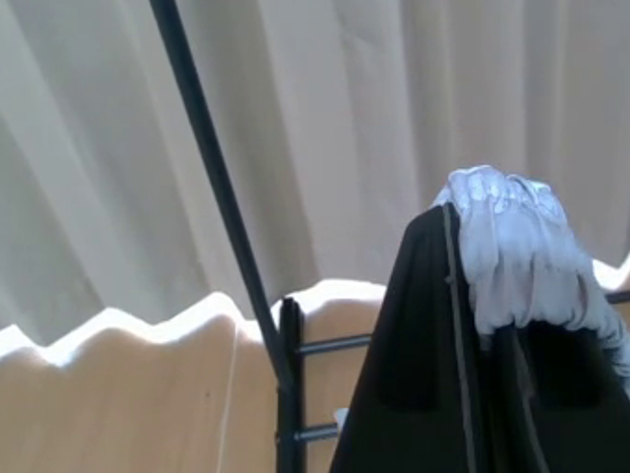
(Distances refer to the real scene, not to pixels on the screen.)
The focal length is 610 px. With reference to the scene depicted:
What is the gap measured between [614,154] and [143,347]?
866 mm

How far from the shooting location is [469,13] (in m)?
0.77

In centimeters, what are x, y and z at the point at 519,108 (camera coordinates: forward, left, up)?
(82.5, -29.3, 18.3)

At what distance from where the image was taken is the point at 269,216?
39.48 inches

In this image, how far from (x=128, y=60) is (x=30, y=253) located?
0.38m

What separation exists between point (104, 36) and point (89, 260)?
394mm

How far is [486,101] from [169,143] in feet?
1.53

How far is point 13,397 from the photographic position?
1.10 meters

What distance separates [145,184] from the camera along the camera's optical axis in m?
0.97

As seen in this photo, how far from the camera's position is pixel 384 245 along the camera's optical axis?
3.299ft

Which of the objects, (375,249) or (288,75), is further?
(375,249)

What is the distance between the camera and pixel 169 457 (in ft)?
3.08

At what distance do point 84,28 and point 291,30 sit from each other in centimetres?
25.7

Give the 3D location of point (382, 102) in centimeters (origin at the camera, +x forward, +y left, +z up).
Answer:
(81.7, -9.5, 18.1)

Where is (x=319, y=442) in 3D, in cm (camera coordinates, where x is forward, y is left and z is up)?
(89.6, -1.0, -30.6)

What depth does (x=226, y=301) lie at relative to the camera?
1.12 m

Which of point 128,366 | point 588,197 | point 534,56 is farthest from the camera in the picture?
point 128,366

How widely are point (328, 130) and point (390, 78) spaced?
0.16m

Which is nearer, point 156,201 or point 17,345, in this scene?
point 156,201

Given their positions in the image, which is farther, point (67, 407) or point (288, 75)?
point (67, 407)

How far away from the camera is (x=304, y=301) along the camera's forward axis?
1.12 m

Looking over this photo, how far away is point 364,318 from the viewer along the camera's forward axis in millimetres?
1079

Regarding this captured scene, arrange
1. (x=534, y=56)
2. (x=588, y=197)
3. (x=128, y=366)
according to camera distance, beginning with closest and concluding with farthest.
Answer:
(x=534, y=56) < (x=588, y=197) < (x=128, y=366)
